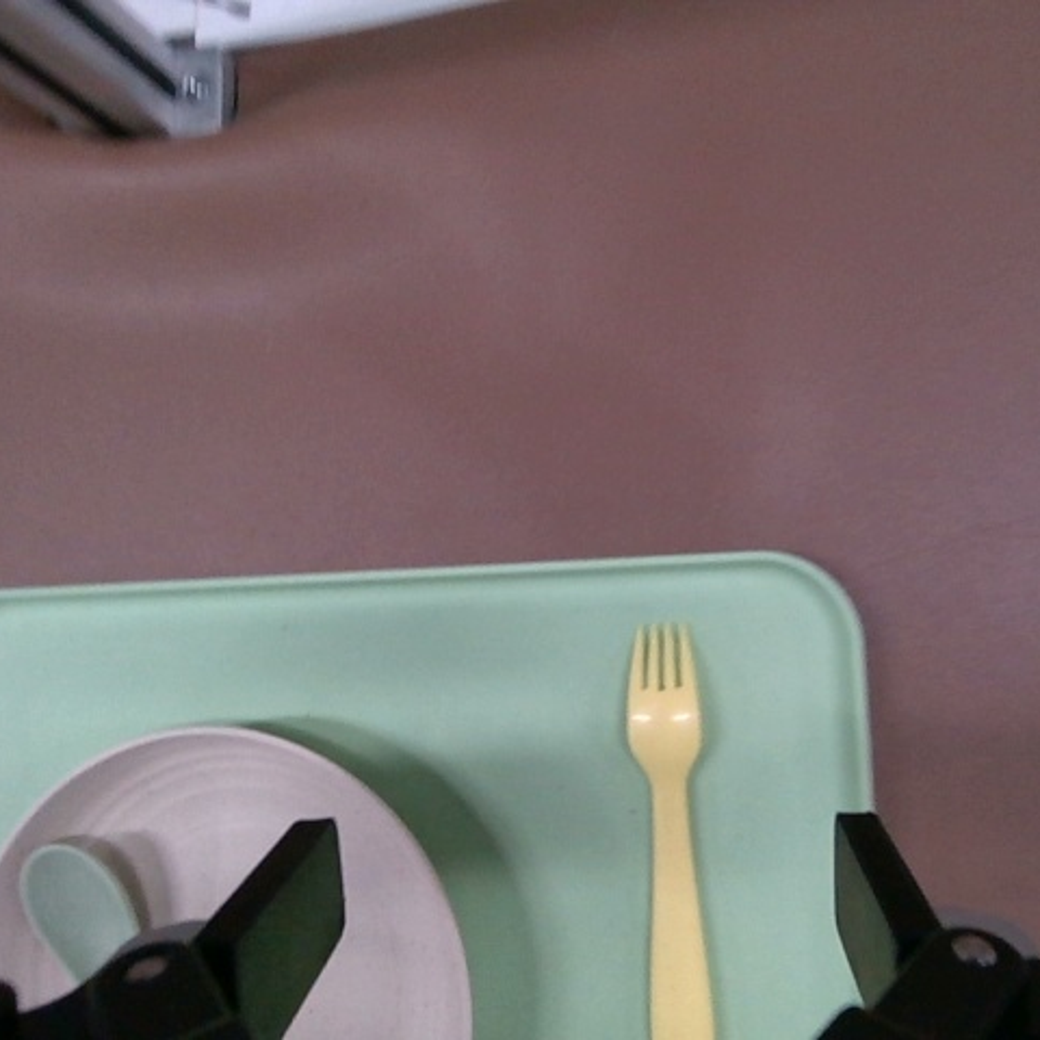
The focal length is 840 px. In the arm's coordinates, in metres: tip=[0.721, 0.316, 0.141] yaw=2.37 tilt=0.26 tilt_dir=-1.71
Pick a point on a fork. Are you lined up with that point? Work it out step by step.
Fork: pixel (670, 846)
Going straight down, the gripper lands at: (671, 722)
Offset right in the picture ≈ -0.001 m
Offset up in the picture ≈ -0.045 m
Picture right, in the arm's axes = (cos(yaw), sin(yaw)) = (cos(2.37), sin(2.37)) = (-0.717, 0.697)
Picture up, in the arm's axes = (-sin(yaw), cos(yaw)) = (-0.697, -0.717)
Move = offset right × picture right + offset up × picture up = -0.001 × (-0.717, 0.697) + (-0.045) × (-0.697, -0.717) = (0.032, 0.032) m
Target = tip + move = (0.721, 0.316) + (0.032, 0.032) = (0.753, 0.348) m
Length of the move = √(0.032² + 0.032²) = 0.045 m
Lined up (within 0.02 m)? 0.045 ≥ 0.02, so no
